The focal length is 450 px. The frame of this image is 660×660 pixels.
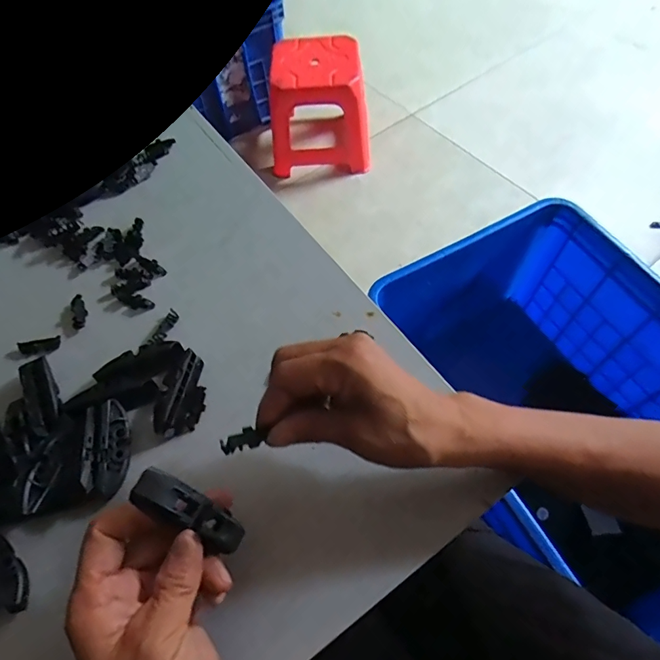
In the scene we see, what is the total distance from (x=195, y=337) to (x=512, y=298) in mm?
813

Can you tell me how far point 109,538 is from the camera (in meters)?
0.238

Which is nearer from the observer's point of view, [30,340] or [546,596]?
[546,596]

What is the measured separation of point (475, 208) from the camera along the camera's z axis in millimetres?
1196

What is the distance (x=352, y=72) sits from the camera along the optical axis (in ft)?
3.793

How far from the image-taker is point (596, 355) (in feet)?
2.849

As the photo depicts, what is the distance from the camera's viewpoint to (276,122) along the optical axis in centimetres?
122.3

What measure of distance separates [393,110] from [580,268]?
37.36 inches

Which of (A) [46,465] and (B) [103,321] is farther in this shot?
(B) [103,321]

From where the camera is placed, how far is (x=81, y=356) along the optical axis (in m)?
0.384

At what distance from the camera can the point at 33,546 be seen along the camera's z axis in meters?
0.317

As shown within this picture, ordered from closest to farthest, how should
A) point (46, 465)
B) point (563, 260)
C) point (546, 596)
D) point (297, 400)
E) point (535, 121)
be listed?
point (297, 400) < point (46, 465) < point (546, 596) < point (563, 260) < point (535, 121)

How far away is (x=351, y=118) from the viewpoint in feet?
3.917

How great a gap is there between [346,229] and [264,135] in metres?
0.465

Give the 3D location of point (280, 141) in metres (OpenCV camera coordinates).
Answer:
(-0.138, -0.525, 1.253)

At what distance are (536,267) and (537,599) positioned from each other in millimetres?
690

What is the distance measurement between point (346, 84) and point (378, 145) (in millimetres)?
237

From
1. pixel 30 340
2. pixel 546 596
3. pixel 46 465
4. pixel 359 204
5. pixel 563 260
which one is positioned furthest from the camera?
pixel 359 204

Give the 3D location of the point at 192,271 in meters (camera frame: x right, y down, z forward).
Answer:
(-0.131, -0.056, 0.429)

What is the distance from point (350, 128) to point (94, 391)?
107.8cm

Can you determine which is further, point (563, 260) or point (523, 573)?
point (563, 260)

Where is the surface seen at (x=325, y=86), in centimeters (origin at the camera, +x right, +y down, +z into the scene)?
(-1.2, -61.2, 113.3)

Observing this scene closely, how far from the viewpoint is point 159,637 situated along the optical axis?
8.42 inches
